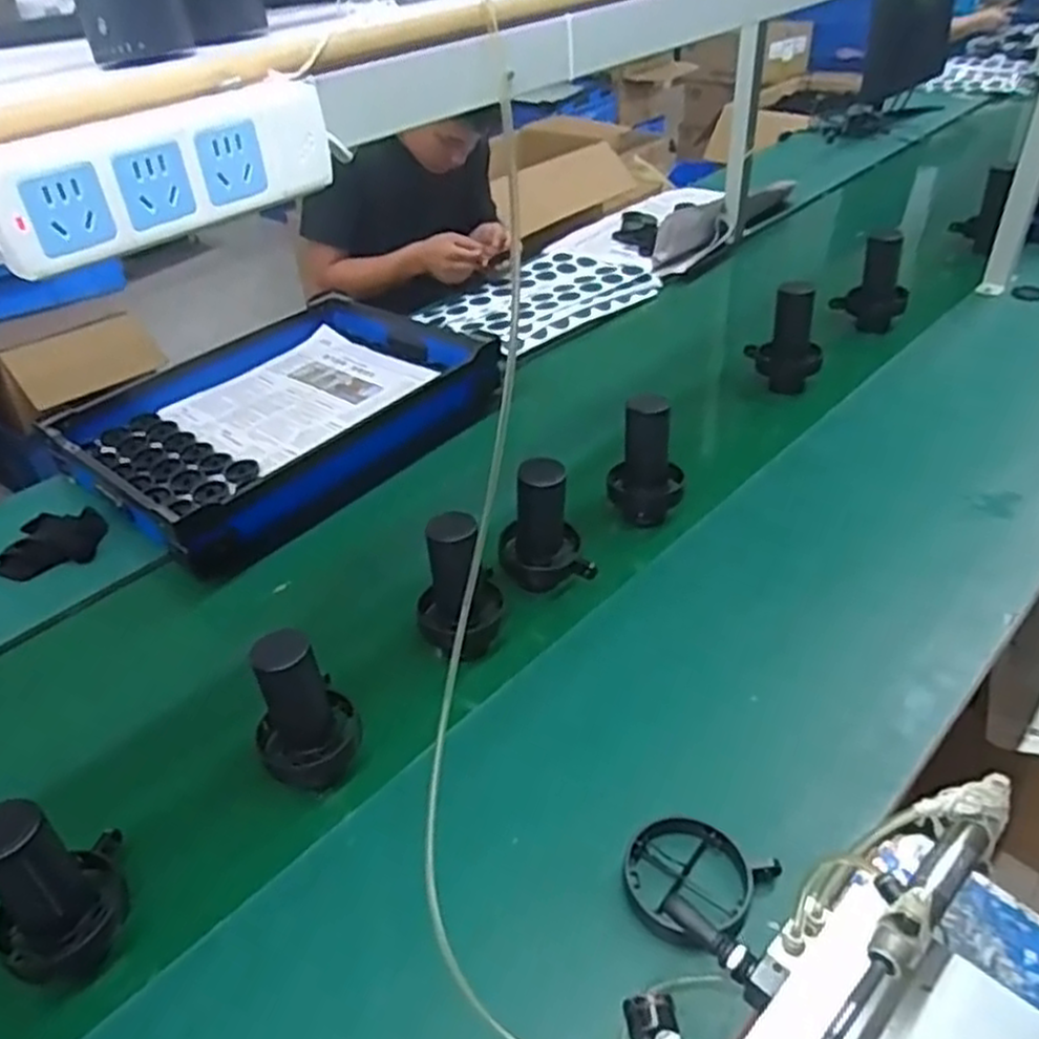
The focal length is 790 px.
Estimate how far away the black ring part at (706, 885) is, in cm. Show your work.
Endpoints: (627, 849), (748, 915)
Real size ≈ 11.2 cm
Size in the image = √((748 − 627)² + (915 − 849)²) = 138 px
Depth = focal length × real size / size in the image = 790 × 11.2 / 138 = 64.1 cm
